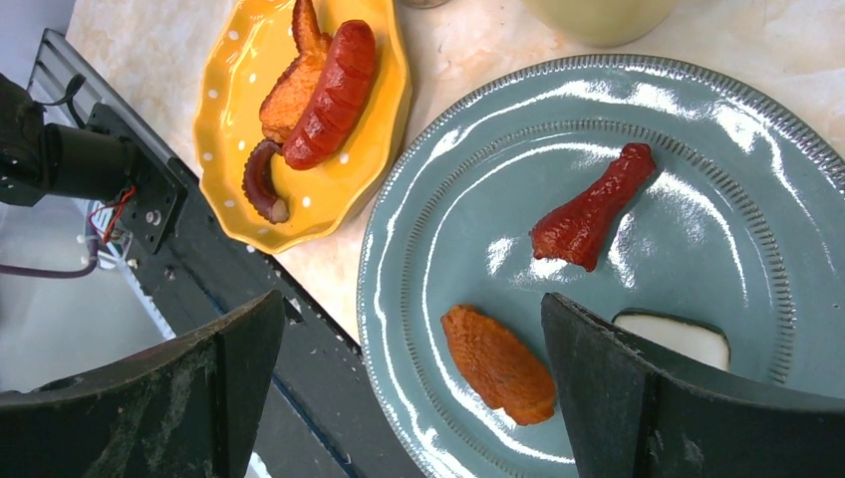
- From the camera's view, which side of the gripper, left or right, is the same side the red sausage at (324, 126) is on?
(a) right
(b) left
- b
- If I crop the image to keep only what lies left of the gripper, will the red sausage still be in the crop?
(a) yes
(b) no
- a
